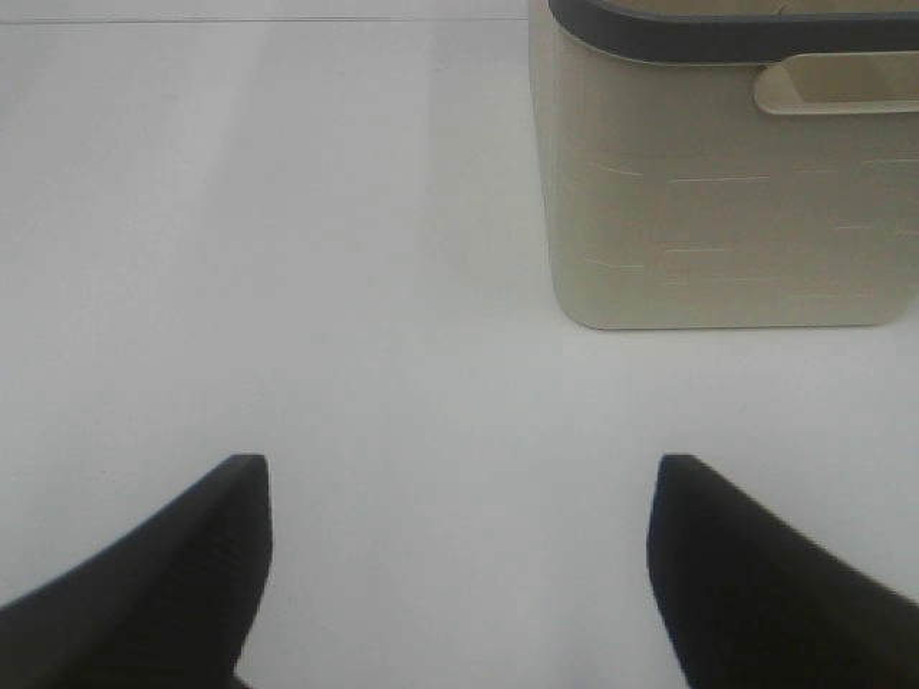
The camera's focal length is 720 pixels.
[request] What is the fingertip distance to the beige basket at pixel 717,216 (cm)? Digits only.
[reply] 27.8
